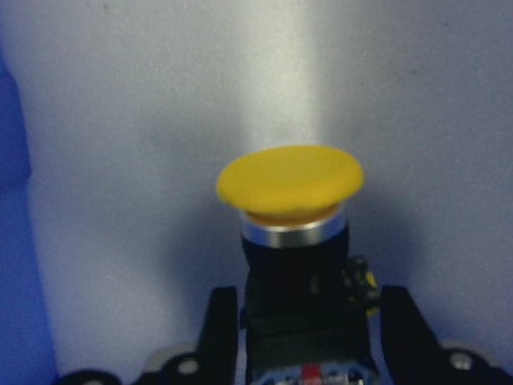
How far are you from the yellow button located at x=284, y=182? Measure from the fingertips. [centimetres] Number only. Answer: 5.2
